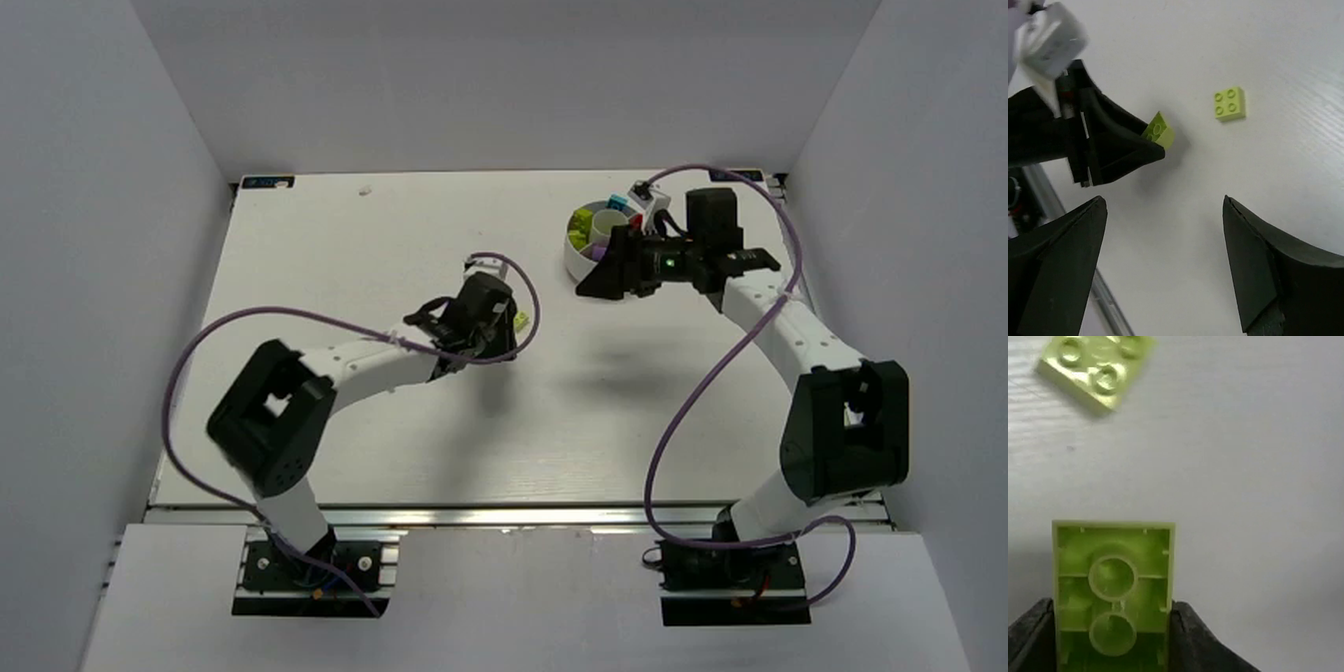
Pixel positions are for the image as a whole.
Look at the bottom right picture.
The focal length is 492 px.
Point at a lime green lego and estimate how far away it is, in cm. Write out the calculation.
Pixel: (1113, 615)
Edge pixels: (1054, 602), (1170, 605)
Size in the image = sqrt((1170 - 1054)^2 + (605 - 602)^2) = 116 px
Actual size ≈ 3.1 cm
Depth = focal length * actual size / size in the image = 492 * 3.1 / 116 = 13.1 cm
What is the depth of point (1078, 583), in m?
0.134
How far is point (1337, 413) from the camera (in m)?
0.227
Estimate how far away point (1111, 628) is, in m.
0.135
